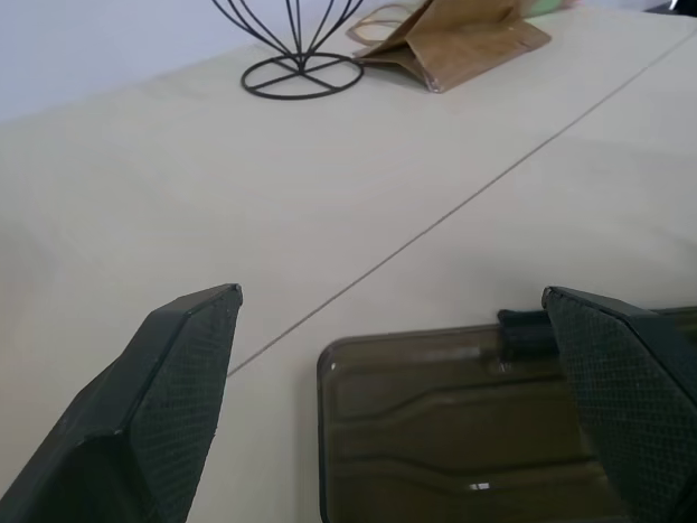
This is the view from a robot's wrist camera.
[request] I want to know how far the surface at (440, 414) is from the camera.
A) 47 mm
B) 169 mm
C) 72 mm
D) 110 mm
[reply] B
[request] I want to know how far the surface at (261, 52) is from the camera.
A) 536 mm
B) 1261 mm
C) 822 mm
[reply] A
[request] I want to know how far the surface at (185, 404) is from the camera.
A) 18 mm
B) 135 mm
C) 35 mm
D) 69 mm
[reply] D
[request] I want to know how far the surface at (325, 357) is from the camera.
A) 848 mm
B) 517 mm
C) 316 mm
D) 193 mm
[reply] D
